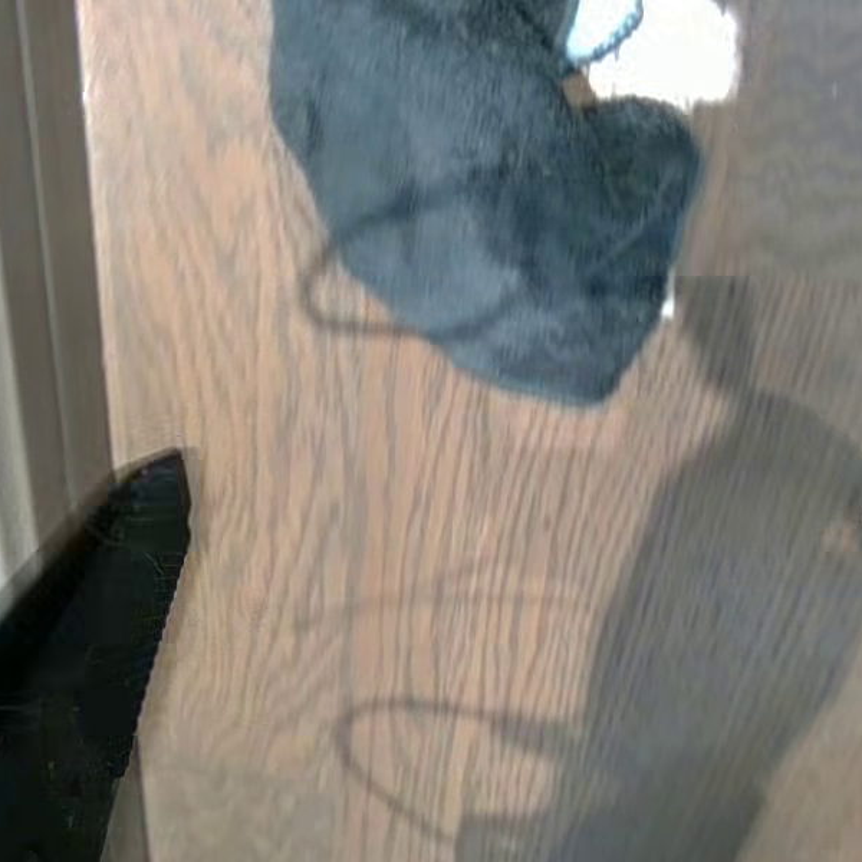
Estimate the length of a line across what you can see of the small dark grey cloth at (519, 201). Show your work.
Actual span ≈ 12.4 cm
Edge pixels: (316, 201), (688, 201)
Span in pixels = 688 - 316 = 372 px
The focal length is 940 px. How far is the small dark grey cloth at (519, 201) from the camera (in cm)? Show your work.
Depth = focal length * actual span / span in pixels = 940 * 12.4 / 372 = 31.3 cm
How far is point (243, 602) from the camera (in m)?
0.46
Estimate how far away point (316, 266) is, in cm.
36.2
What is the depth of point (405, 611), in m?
0.44
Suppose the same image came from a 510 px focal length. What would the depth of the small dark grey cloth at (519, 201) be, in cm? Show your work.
Depth = focal length * actual span / span in pixels = 510 * 12.4 / 372 = 17.0 cm
